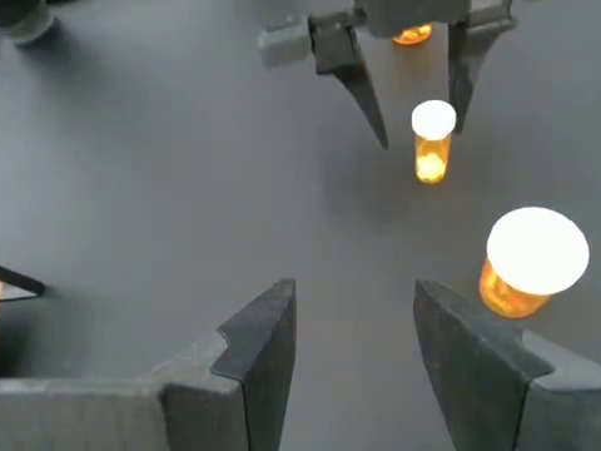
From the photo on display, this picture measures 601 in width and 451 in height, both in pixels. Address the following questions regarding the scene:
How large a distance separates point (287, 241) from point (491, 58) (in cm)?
23.9

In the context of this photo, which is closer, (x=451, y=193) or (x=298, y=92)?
(x=451, y=193)

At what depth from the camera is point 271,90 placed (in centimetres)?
39.1

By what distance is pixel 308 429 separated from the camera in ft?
0.802

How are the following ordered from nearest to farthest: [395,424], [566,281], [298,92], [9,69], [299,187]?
[566,281], [395,424], [299,187], [298,92], [9,69]

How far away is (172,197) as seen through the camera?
0.357m

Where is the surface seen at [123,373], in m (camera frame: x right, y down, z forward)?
(-0.126, 0.106, 0.291)

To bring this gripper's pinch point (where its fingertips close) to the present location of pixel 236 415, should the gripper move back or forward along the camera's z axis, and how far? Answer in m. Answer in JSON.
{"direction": "back", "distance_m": 0.051}

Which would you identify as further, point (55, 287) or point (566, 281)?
point (55, 287)

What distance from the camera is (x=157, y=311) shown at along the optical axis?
12.12 inches

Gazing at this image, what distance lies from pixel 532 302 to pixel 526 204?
0.089m

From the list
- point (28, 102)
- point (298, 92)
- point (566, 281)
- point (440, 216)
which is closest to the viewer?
point (566, 281)

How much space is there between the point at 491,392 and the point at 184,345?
0.258m

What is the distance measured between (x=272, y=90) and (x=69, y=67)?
0.885ft

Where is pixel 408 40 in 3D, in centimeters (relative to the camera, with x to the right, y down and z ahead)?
(10.1, -17.1, 37.2)

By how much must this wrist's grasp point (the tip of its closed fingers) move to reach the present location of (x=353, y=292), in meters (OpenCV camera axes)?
(0.023, 0.026, 0.169)

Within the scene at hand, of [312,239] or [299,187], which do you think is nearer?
[312,239]

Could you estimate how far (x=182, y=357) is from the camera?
0.066 meters

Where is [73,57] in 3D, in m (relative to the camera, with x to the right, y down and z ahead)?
(-0.272, -0.202, 0.494)

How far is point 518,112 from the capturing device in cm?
31.4

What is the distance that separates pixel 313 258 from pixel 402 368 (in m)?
0.097

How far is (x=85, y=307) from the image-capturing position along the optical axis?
0.324 metres

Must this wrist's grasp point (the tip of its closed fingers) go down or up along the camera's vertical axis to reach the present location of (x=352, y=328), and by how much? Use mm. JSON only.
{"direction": "down", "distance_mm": 48}

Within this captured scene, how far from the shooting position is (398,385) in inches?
9.59

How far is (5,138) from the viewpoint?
17.81 inches

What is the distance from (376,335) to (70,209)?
0.298 metres

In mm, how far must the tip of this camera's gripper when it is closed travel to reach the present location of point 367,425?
164
